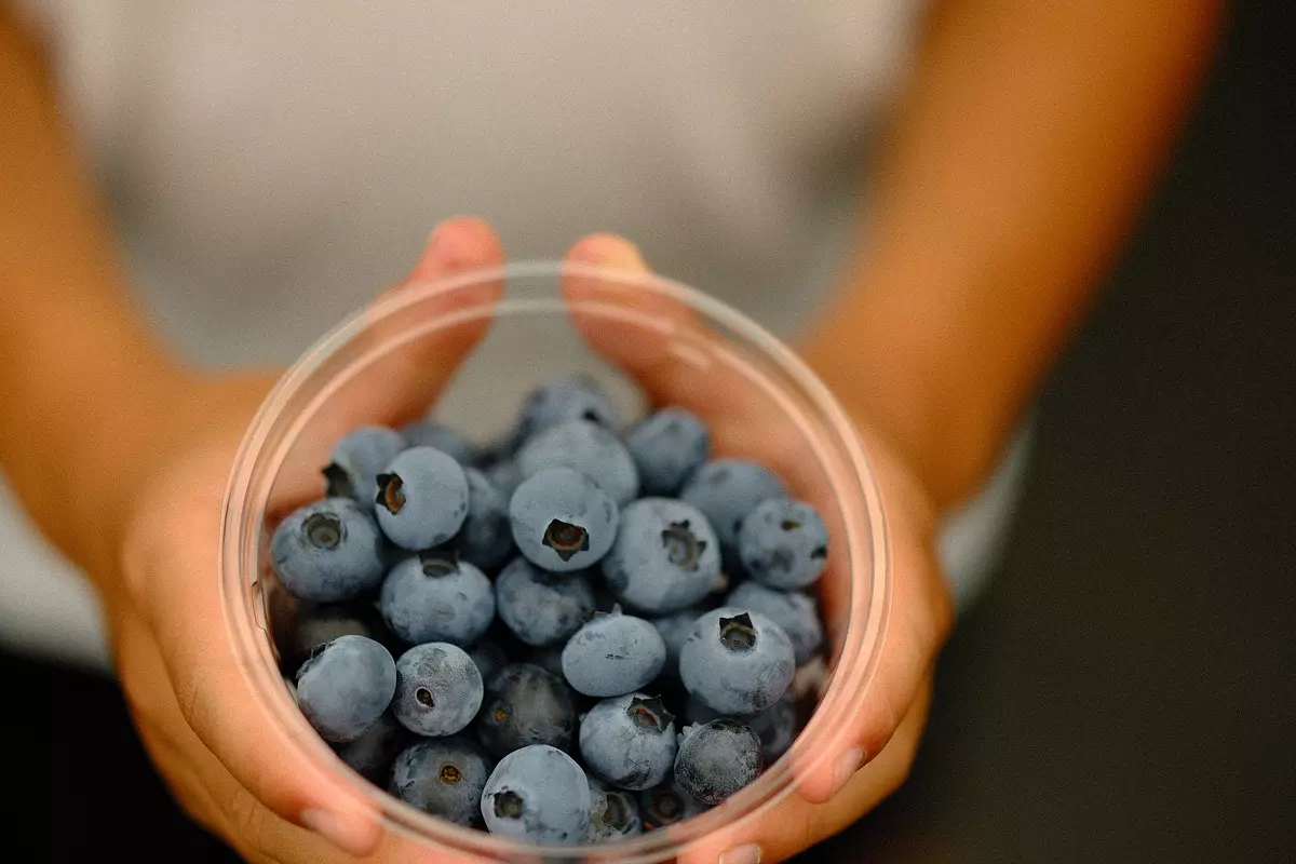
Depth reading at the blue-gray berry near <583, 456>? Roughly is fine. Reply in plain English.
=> Somewhere near 10 in.
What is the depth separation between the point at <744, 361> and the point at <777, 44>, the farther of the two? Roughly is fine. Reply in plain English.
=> 3 in.
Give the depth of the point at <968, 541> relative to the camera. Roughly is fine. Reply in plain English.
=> Around 13 in.
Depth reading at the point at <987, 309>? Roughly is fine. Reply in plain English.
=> Looks like 13 in.
